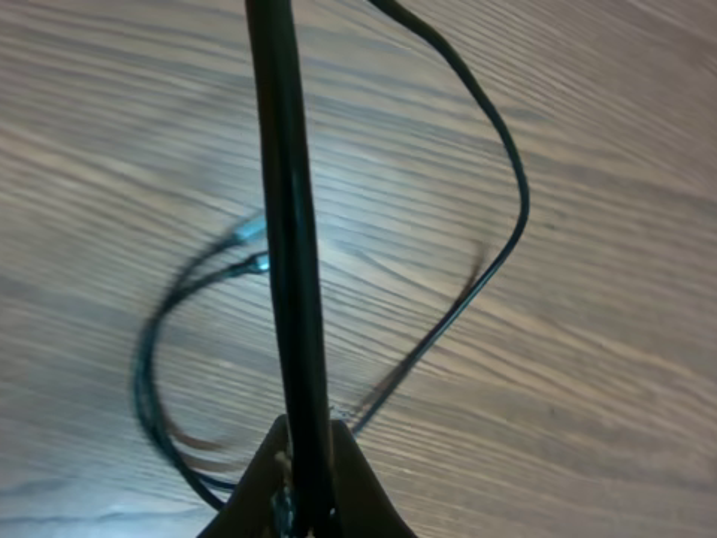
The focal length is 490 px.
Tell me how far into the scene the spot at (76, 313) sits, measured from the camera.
About 236 mm

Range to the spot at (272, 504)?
About 60 mm

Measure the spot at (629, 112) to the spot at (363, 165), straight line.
About 193 mm

